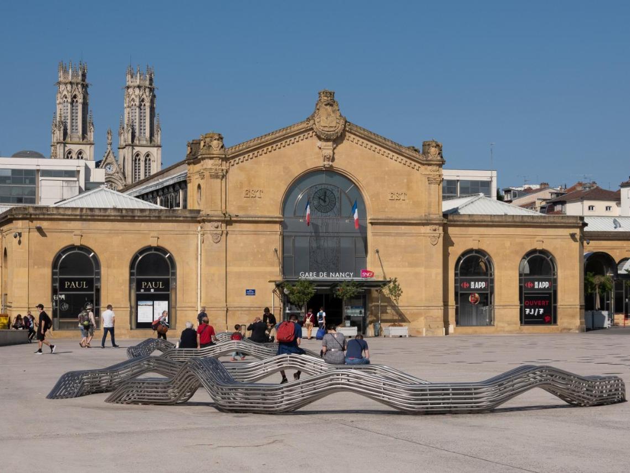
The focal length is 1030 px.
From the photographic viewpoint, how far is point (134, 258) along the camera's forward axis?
176 feet

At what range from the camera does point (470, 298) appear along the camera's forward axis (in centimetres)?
5797

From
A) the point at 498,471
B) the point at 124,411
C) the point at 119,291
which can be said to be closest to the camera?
the point at 498,471

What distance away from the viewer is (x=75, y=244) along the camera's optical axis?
52.9m

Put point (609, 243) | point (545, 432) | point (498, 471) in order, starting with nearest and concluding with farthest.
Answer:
point (498, 471), point (545, 432), point (609, 243)

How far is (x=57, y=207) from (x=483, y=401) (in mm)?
38765

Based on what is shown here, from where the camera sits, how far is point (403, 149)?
5636 cm

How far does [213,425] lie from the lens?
1632 cm

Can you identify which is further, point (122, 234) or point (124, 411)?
point (122, 234)

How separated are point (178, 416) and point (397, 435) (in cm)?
436

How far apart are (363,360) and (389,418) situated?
4.33m

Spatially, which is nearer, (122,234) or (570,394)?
(570,394)

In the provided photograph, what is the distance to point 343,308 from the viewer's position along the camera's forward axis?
54964 millimetres

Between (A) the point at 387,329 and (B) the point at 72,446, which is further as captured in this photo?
(A) the point at 387,329

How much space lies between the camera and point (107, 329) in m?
41.2

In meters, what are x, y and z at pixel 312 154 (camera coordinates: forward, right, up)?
(55.16, -0.12, 4.35)

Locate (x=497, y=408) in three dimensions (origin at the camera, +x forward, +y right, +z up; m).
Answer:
(18.82, 3.33, -3.14)

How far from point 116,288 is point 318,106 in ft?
47.0

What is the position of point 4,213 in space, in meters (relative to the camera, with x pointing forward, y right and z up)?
(53.90, -16.20, 1.21)

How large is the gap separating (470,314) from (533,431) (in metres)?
42.7

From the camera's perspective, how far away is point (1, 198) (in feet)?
254

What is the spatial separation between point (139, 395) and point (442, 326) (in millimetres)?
38374

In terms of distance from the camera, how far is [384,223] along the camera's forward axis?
55800 millimetres
